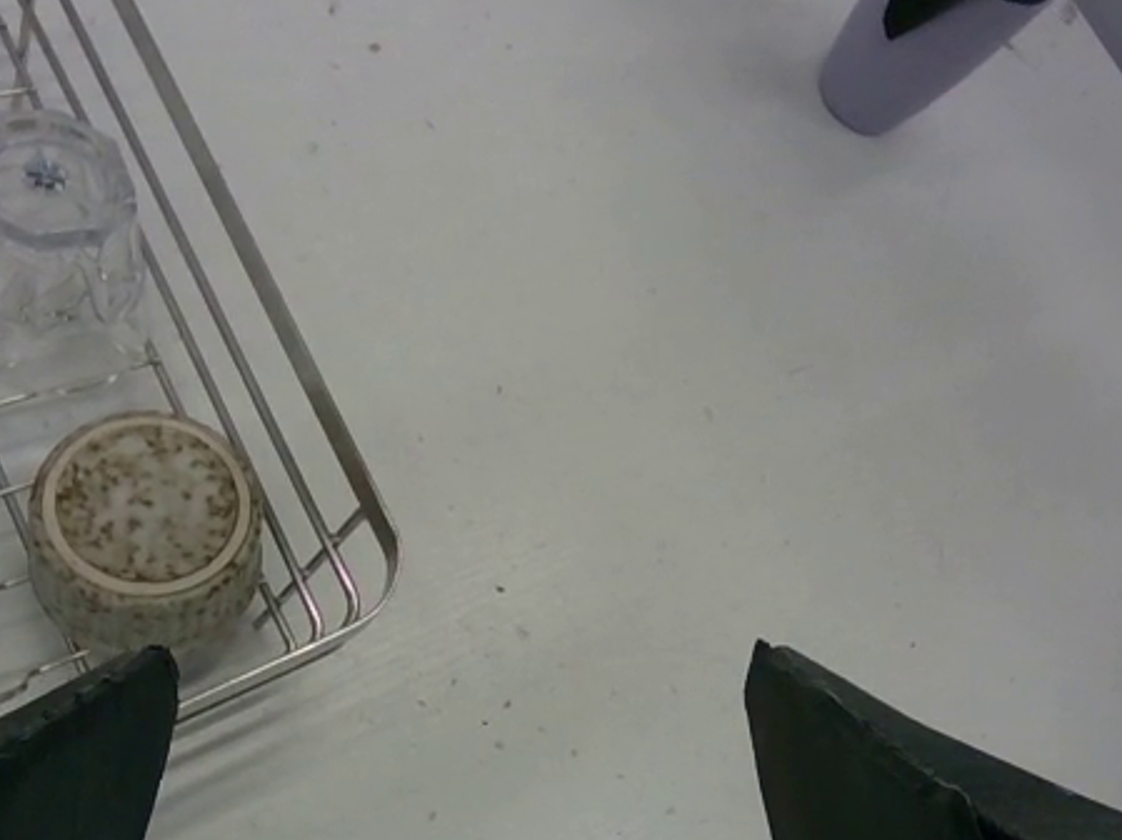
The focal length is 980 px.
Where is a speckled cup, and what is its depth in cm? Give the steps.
Location: (143, 503)
Opposite edges: (31, 532), (261, 532)
Size in pixels = 261 - 31 = 230 px
Actual size ≈ 6.3 cm
Depth = focal length · actual size / size in pixels = 980 · 6.3 / 230 = 26.8 cm
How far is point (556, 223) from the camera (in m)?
0.455
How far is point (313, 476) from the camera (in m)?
0.375
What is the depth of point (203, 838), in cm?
32.0
